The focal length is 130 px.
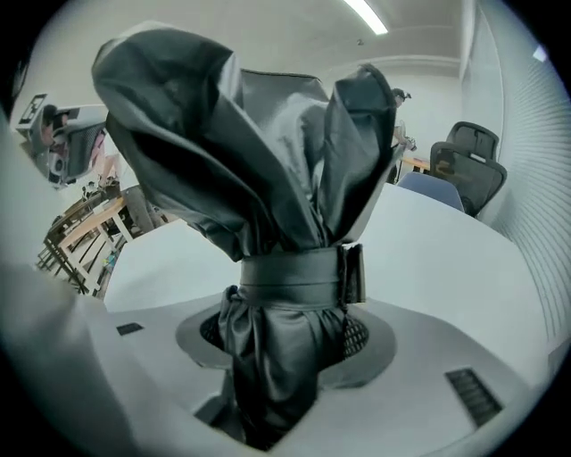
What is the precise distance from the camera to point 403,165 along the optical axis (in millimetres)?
2395
